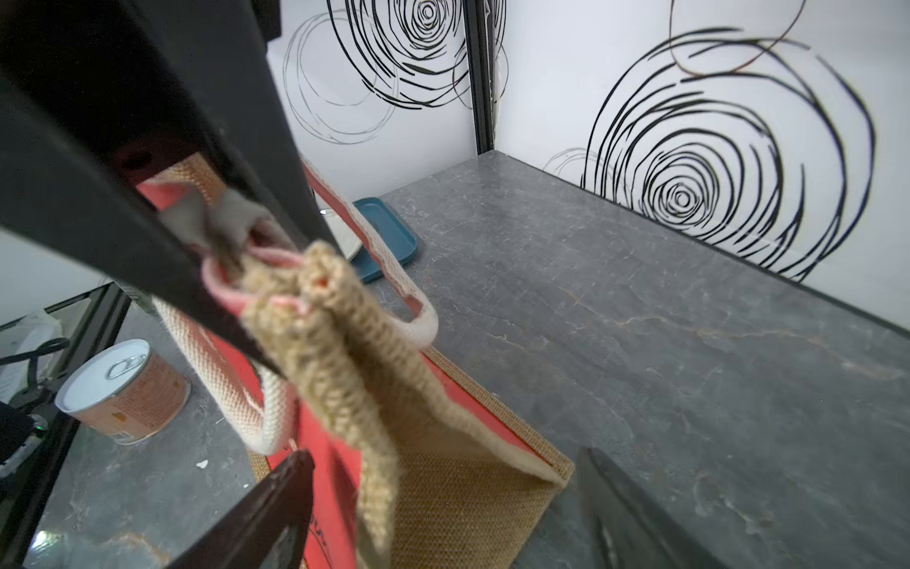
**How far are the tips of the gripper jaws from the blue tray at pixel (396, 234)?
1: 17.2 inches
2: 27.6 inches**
1

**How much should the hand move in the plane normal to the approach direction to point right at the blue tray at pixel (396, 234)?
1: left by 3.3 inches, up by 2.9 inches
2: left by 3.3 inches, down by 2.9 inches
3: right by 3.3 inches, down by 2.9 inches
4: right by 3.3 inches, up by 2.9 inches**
2

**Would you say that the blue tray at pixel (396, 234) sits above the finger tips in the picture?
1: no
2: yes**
2

